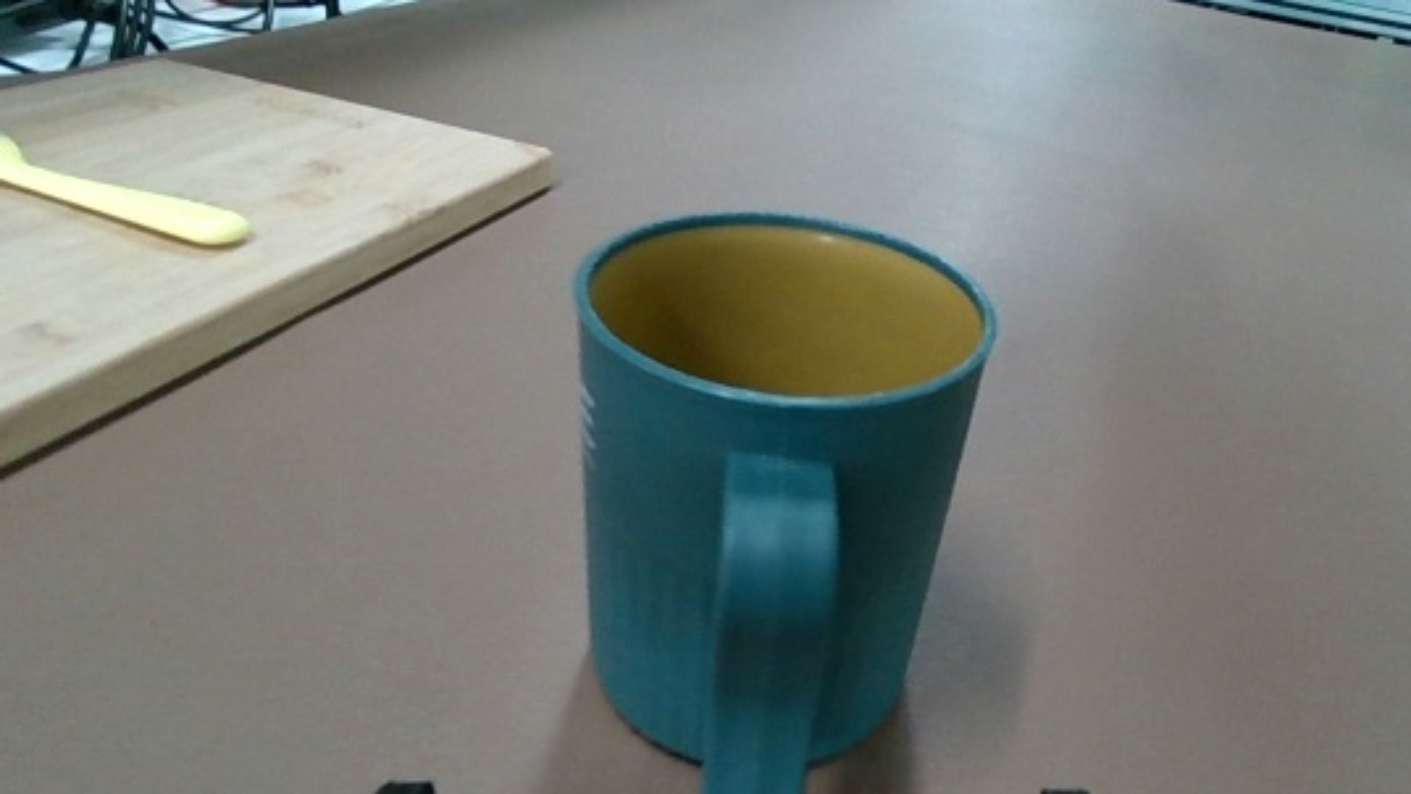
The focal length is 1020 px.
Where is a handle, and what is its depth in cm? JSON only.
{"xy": [779, 569], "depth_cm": 15.5}
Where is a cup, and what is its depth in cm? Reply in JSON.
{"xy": [784, 364], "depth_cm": 23.8}
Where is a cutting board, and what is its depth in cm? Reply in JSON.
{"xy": [90, 311], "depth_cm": 31.1}
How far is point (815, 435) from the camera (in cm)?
16.7
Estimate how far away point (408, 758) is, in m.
0.207
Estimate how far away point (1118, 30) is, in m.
1.035
